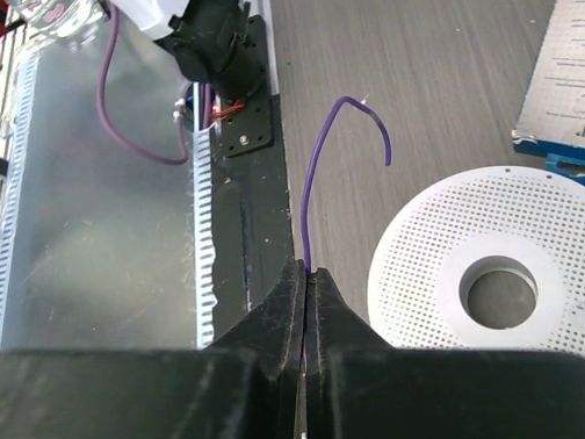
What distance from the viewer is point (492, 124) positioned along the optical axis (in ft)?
1.408

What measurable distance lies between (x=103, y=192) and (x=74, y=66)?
0.271 metres

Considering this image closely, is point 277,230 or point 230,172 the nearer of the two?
point 277,230

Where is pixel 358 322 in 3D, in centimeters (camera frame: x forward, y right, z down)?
(9.6, 1.4, 2.2)

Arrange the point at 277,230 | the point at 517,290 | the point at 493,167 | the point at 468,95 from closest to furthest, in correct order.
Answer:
the point at 493,167 < the point at 517,290 < the point at 468,95 < the point at 277,230

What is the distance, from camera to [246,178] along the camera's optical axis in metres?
0.543

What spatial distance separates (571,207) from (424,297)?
12.6cm

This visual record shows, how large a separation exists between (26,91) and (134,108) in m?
0.286

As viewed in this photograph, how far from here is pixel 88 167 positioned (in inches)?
26.92

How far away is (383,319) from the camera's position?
35.6 cm

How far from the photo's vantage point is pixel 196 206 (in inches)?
22.29

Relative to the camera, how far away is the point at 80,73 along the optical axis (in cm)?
76.3

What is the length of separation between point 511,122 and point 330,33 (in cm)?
24.9

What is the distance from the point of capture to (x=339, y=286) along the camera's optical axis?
453 millimetres

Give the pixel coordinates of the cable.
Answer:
(307, 193)

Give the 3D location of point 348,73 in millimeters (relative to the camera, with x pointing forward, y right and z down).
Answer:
(524, 66, -169)

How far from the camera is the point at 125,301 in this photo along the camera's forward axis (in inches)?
22.56

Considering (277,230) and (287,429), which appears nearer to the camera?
(287,429)
